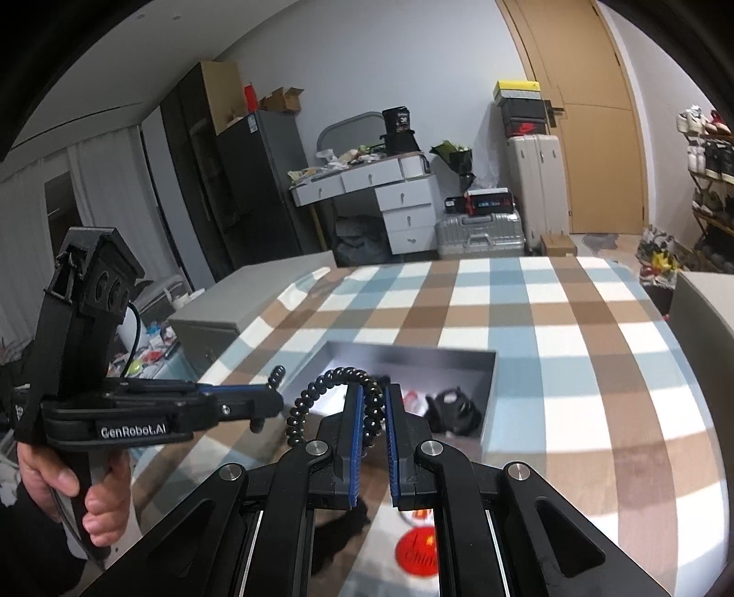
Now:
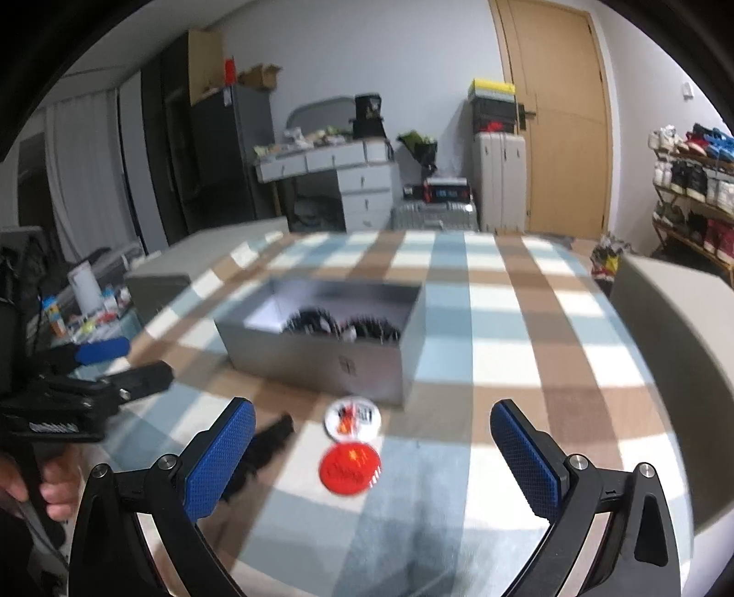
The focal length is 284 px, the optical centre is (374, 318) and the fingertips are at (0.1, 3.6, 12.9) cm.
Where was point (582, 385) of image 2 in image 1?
[650, 440]
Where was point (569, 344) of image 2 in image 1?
[638, 392]
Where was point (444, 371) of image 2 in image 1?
[518, 439]
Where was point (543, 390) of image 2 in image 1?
[613, 452]
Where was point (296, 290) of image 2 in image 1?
[357, 355]
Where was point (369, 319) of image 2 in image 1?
[442, 391]
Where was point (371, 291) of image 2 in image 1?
[441, 358]
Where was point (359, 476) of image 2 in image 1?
[436, 560]
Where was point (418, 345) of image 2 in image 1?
[492, 410]
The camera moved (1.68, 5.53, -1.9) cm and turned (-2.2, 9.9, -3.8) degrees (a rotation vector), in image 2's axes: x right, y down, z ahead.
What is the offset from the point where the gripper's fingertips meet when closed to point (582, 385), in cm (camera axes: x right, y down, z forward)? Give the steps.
Same point in image 1: (650, 440)
Lens distortion: too large to triangulate
Depth by eye ≈ 20.1 cm
Right of the camera ≈ 18.9 cm
Down from the camera ≈ 6.0 cm
Offset = (right, down, depth) − fingertips = (18.9, 6.0, 20.1) − (0.1, 3.6, 12.9) = (18.8, 2.4, 7.2) cm
If I closed now, would that point be between the fingertips? no
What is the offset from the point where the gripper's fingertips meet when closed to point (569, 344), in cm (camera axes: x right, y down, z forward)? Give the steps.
Same point in image 1: (638, 392)
Lens distortion: too large to triangulate
Depth by eye ≈ 24.9 cm
Right of the camera ≈ 20.8 cm
Down from the camera ≈ 2.7 cm
Offset = (right, down, depth) − fingertips = (20.8, 2.7, 24.9) − (0.1, 3.6, 12.9) = (20.7, -0.9, 12.0) cm
If I closed now, would that point be between the fingertips? no
